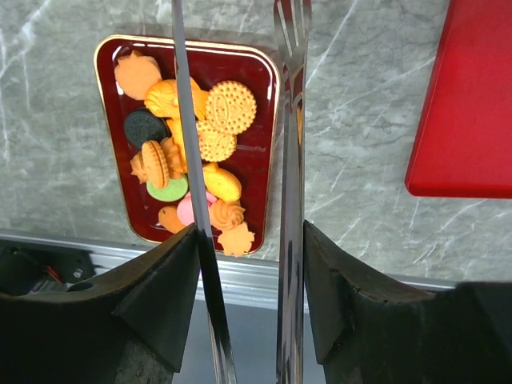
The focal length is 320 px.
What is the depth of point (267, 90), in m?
0.288
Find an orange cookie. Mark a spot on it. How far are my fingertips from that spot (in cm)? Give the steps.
Where the fingertips would meet: at (250, 229), depth ≈ 14.9 cm
Orange cookie: at (232, 103), depth ≈ 28.5 cm
Ahead = object depth - fingertip depth = 28.5 - 14.9 = 13.6 cm
Right of the fingertips ≈ -2.1 cm
Down from the fingertips ≈ -9.7 cm
Distance = √(ahead² + right² + down²) = √(13.6² + (-2.1)² + (-9.7)²) = 16.8 cm
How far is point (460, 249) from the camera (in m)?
0.374
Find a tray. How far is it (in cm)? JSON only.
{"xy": [214, 62], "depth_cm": 28.0}
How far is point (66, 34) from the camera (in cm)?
28.6
